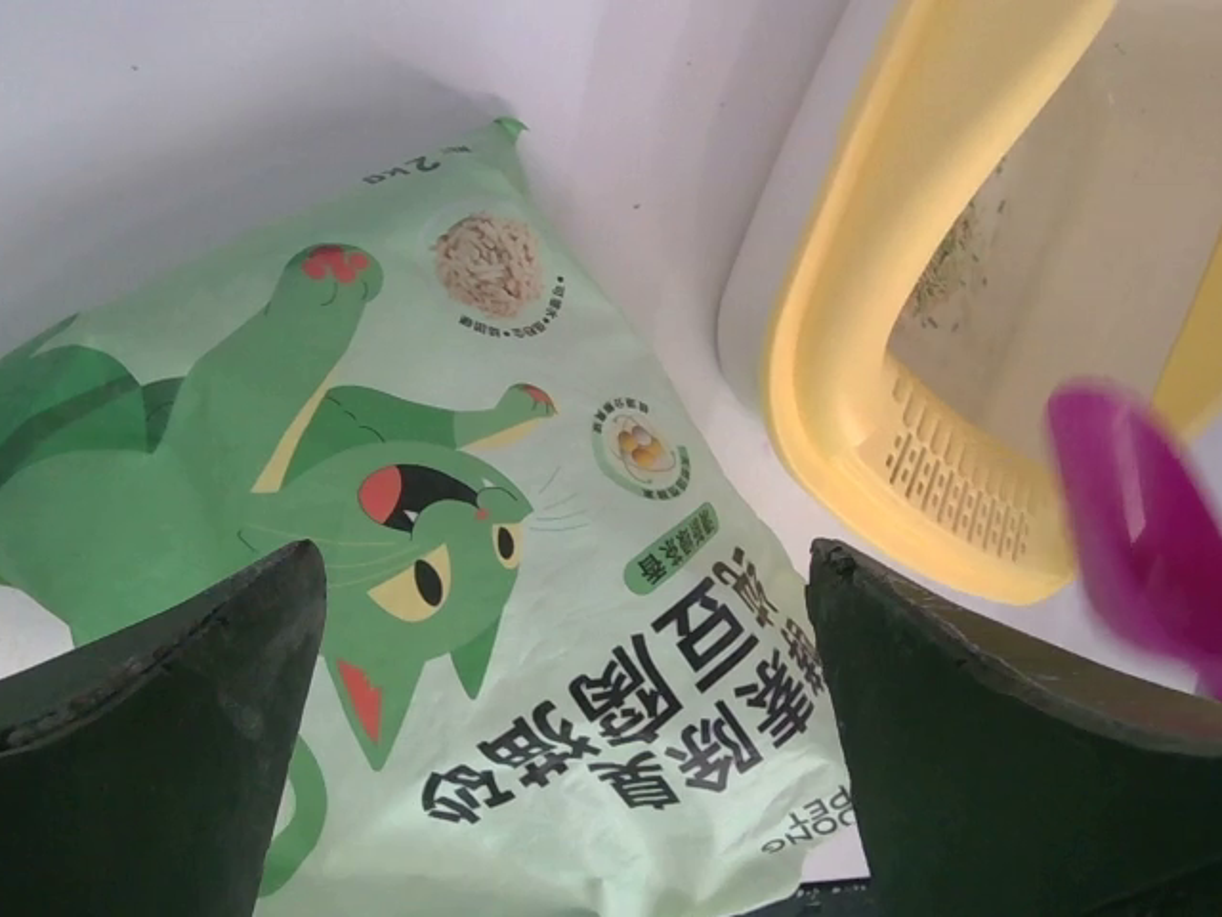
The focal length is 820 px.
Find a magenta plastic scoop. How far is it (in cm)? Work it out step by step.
Position in the image: (1167, 577)
Endpoints: (1095, 608), (1220, 531)
Size in the image = sqrt((1220 - 1095)^2 + (608 - 531)^2) = 147 px
Physical size: about 5.3 cm
Distance = focal length * physical size / size in the image = 820 * 5.3 / 147 = 29.6 cm
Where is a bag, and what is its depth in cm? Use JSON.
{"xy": [375, 390], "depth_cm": 23.9}
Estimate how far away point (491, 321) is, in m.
0.257
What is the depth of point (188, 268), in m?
0.249
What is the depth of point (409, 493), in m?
0.233
